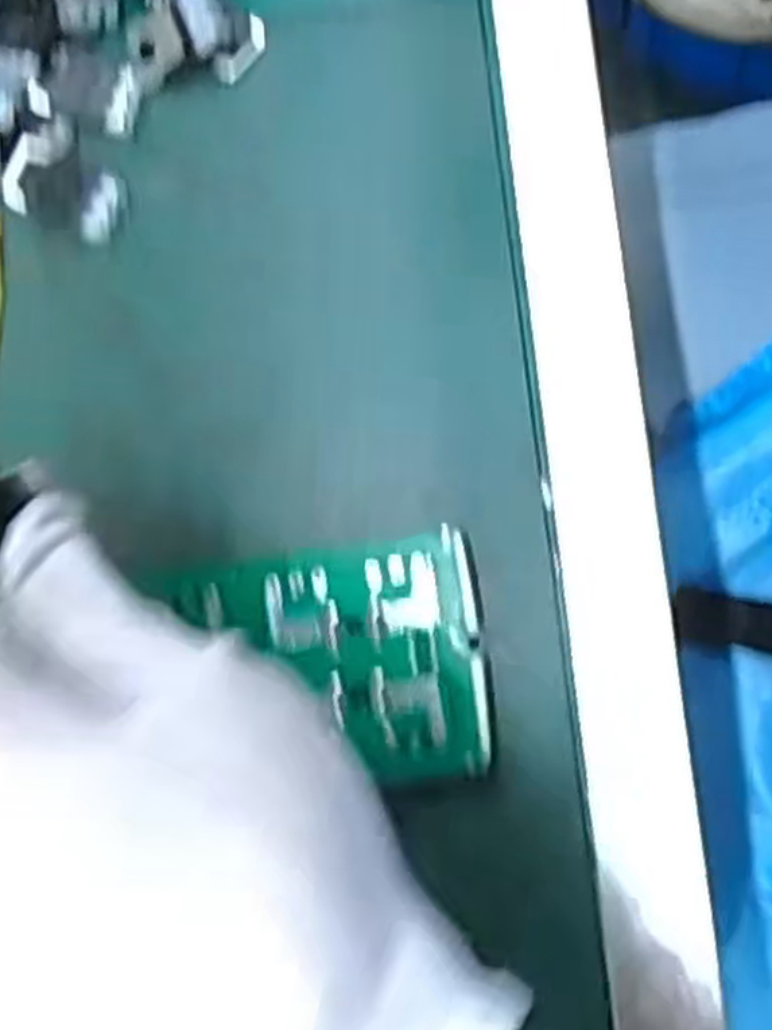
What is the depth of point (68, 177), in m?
0.270
